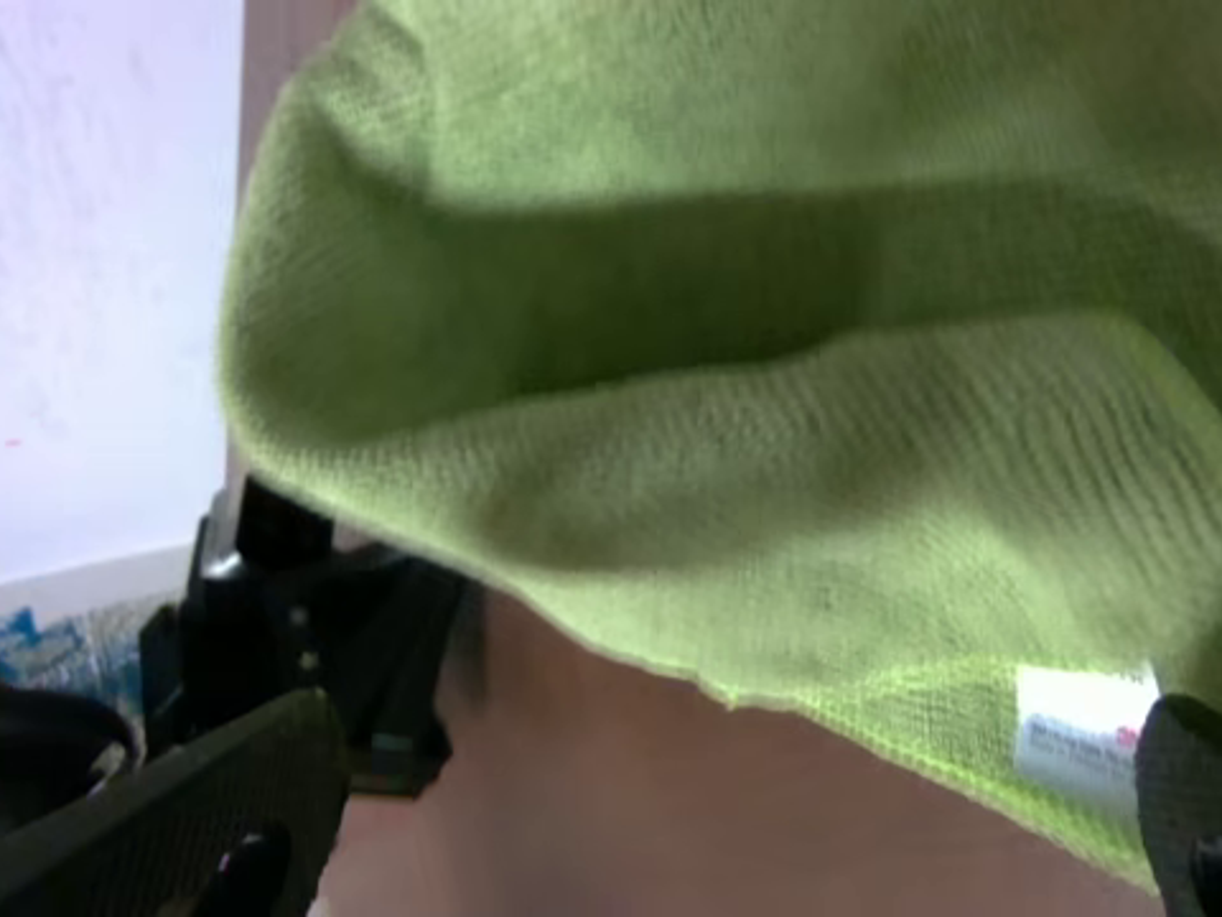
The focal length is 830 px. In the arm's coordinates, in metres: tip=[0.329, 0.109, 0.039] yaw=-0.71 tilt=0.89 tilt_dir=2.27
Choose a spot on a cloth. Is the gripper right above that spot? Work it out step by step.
Cloth: at (1149, 345)
Spot straight below the gripper: (931, 654)
Offset right in the image: about 0.018 m
Offset up in the image: about 0.045 m
Image right, in the arm's axes = (cos(yaw), sin(yaw)) = (cos(-0.71), sin(-0.71)) = (0.758, -0.652)
Image up, in the arm's axes = (-sin(yaw), cos(yaw)) = (0.652, 0.758)
Move = offset right * image right + offset up * image up = 0.018 * (0.758, -0.652) + 0.045 * (0.652, 0.758) = (0.043, 0.022) m
Target = tip + move = (0.329, 0.109) + (0.043, 0.022) = (0.372, 0.131) m
Length of the move = sqrt(0.043^2 + 0.022^2) = 0.048 m
Lined up (within 0.02 m)? 0.048 >= 0.02, so no
